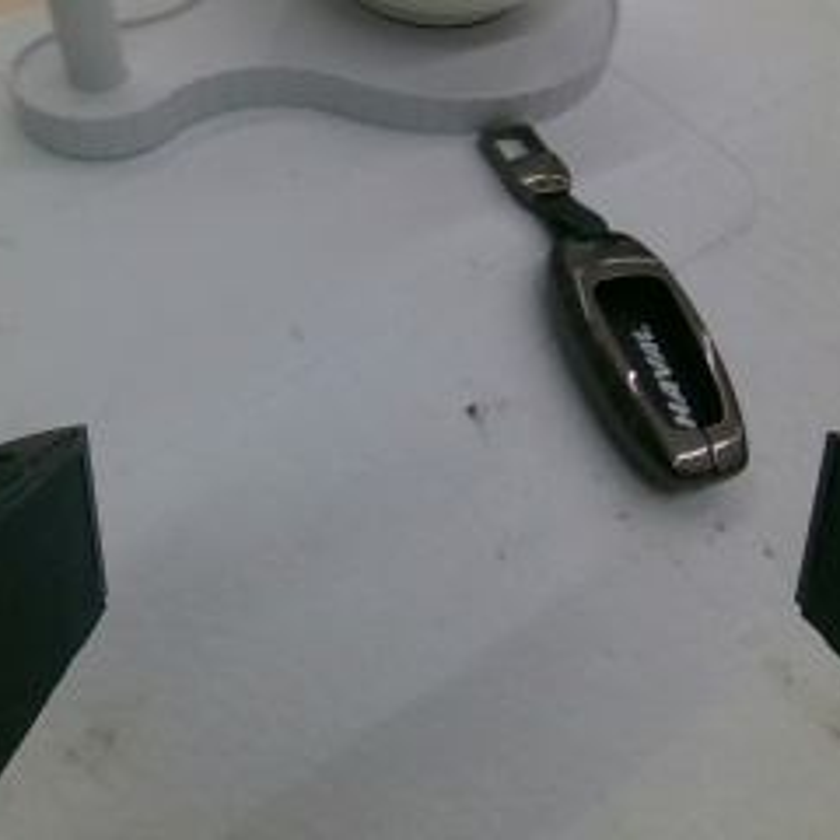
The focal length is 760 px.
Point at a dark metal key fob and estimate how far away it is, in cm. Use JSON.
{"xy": [638, 344], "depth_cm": 22.0}
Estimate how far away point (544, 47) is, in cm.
30.0
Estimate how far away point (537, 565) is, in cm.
19.7
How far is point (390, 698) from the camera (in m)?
0.176
